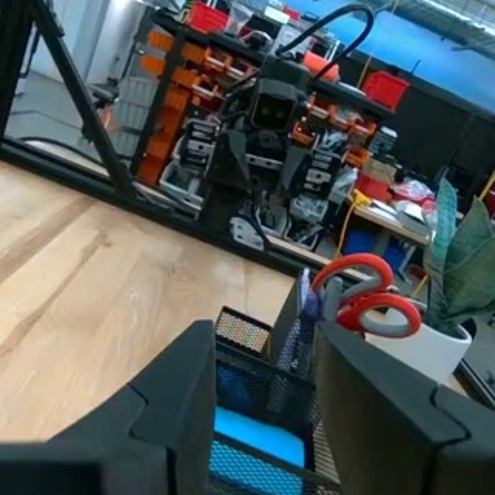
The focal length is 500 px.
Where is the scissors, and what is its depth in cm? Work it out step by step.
Location: (346, 304)
Endpoints: (336, 260), (388, 336)
Size in pixels = √((388 - 336)² + (336 - 260)²) = 92 px
Physical size ≈ 6.4 cm
Depth = focal length · physical size / size in pixels = 500 · 6.4 / 92 = 34.8 cm
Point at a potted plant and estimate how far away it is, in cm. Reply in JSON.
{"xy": [483, 267], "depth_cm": 49.4}
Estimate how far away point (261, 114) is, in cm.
58.7
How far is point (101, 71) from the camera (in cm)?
524.2
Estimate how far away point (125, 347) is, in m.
0.415
